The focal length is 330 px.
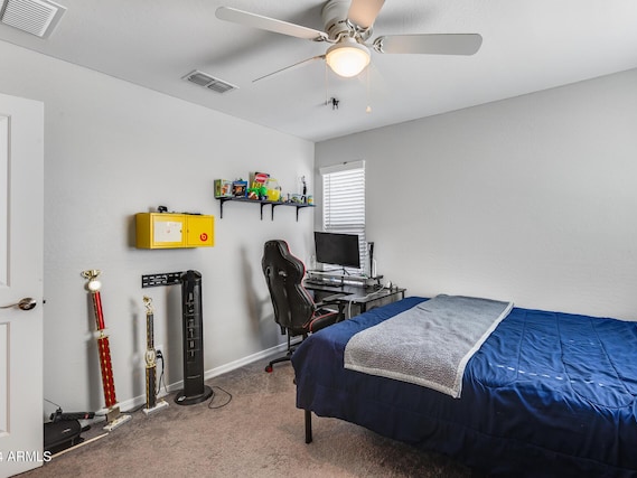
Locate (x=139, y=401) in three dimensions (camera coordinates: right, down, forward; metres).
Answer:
(-1.43, 1.30, 2.69)

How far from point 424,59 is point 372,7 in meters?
1.02

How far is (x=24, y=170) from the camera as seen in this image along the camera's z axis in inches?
79.4

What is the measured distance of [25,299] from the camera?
6.50ft

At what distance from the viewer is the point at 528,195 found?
280 cm

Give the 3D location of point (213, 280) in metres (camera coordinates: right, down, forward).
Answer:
(-1.02, 0.40, 3.24)

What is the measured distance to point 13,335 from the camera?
6.38ft

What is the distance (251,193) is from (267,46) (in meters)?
1.49

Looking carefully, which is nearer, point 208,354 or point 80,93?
point 80,93

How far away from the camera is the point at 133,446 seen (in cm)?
215

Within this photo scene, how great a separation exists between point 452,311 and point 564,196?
1.36 metres

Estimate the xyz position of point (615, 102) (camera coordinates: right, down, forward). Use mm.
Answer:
(2266, -1042, 2432)

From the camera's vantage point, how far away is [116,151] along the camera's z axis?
2616 mm

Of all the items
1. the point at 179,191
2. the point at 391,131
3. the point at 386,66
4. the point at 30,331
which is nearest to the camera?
the point at 30,331

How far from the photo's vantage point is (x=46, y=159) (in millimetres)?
2294

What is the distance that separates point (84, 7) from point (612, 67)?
3.48 metres

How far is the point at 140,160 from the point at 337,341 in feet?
7.08

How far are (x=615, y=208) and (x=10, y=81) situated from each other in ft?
14.1

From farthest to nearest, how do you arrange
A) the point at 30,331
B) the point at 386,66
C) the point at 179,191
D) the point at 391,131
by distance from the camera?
1. the point at 391,131
2. the point at 179,191
3. the point at 386,66
4. the point at 30,331

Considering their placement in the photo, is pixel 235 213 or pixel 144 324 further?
pixel 235 213

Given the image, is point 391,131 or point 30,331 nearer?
point 30,331

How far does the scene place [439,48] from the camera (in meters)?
1.71

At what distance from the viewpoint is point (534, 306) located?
2.77 meters
